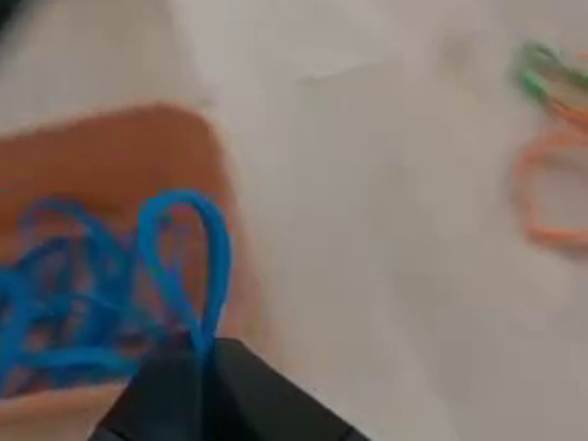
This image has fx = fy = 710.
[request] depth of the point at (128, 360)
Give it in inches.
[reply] I'd estimate 10.3 in.
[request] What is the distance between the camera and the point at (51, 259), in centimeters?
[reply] It's roughly 29.3 cm from the lens.
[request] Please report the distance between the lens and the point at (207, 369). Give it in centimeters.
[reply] Around 9.2 cm.
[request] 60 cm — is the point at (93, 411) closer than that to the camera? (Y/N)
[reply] Y
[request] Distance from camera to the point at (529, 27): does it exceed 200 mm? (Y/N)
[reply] Y
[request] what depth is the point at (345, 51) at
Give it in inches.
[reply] About 13.8 in.
